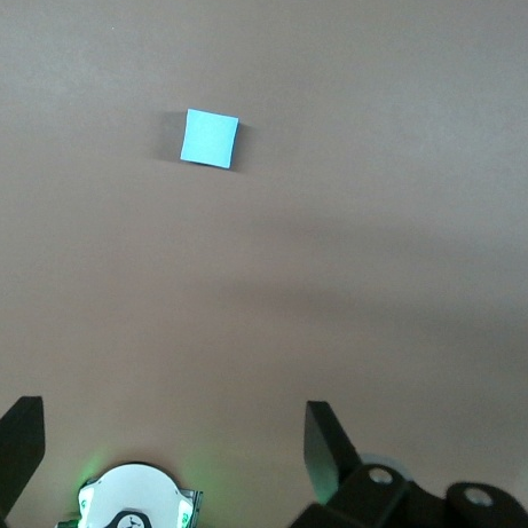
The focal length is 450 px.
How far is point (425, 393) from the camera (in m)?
0.68
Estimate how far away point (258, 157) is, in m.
0.59
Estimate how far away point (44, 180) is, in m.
0.60
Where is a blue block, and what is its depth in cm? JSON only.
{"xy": [211, 132], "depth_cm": 52.5}
